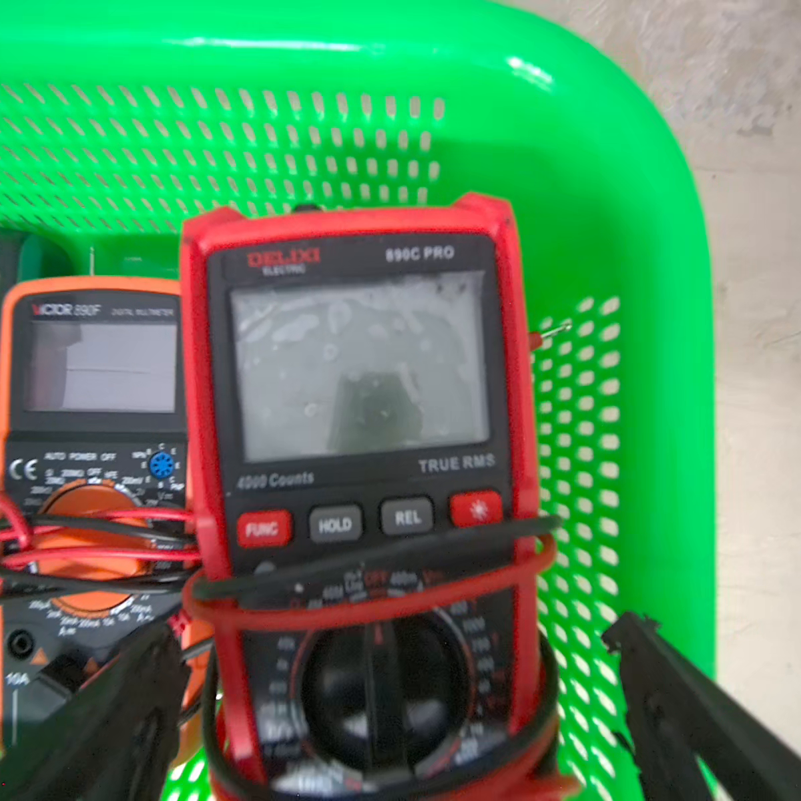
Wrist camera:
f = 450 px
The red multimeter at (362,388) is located 5 cm from the end effector's fingertips.
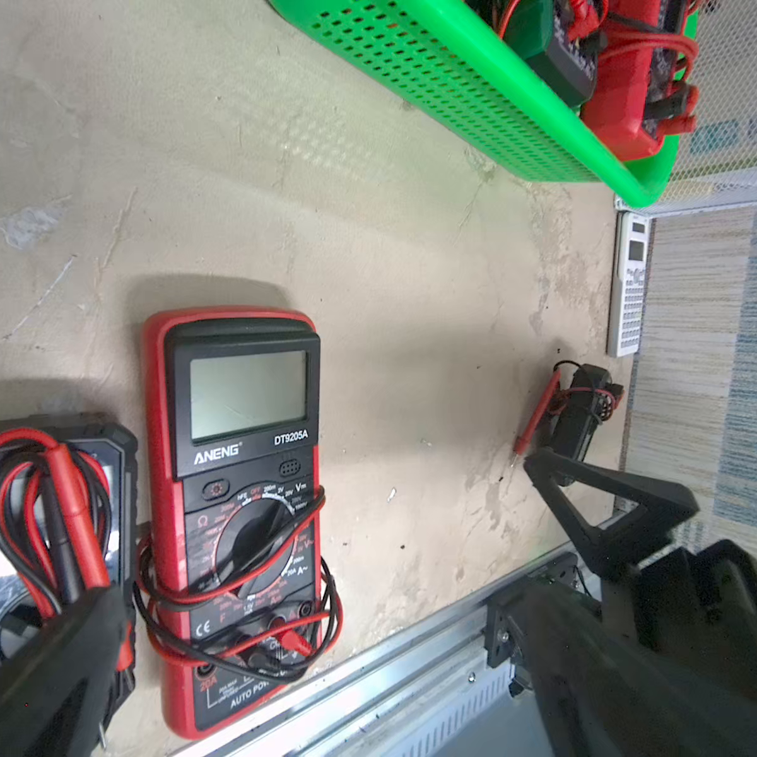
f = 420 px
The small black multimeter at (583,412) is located 41 cm from the end effector's fingertips.
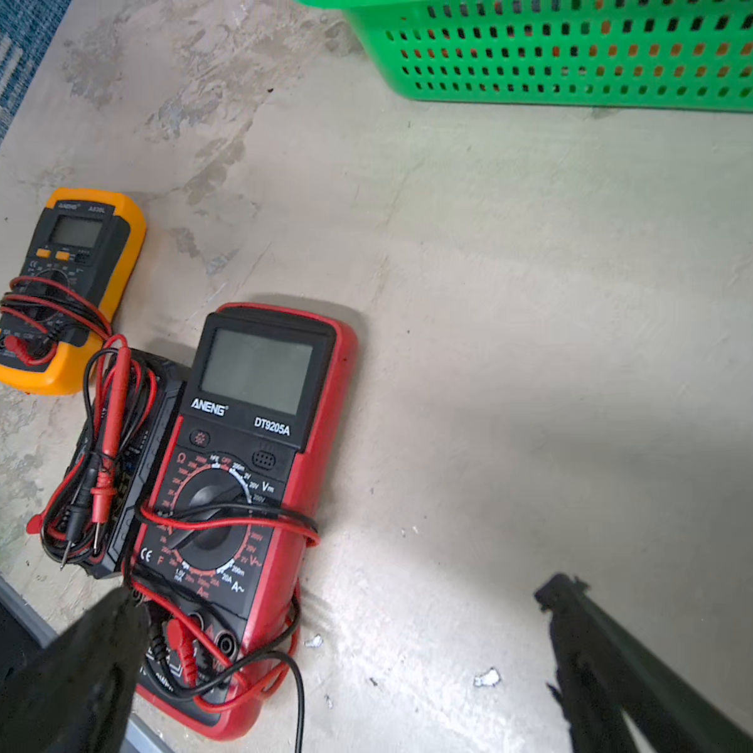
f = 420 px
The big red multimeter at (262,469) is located 12 cm from the end effector's fingertips.
